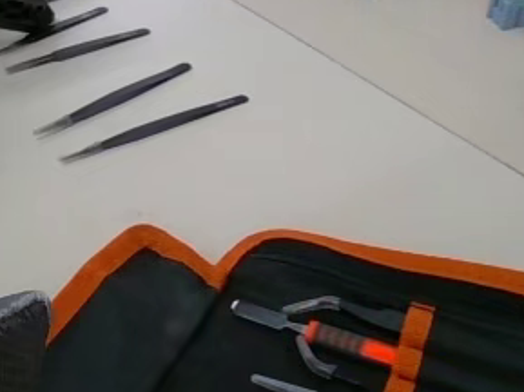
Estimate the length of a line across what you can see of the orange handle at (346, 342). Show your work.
Actual span: about 3.5 cm
Edges: (307, 330), (394, 357)
Span in the image = sqrt((394 - 307)^2 + (357 - 330)^2) = 91 px
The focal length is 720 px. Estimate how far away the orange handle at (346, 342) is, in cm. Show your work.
Distance from the camera = focal length * actual span / span in the image = 720 * 3.5 / 91 = 27.7 cm
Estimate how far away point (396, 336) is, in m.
0.286
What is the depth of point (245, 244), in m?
0.328
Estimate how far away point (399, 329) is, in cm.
28.7
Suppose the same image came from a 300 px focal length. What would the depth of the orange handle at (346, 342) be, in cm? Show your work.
Distance from the camera = focal length * actual span / span in the image = 300 * 3.5 / 91 = 11.5 cm
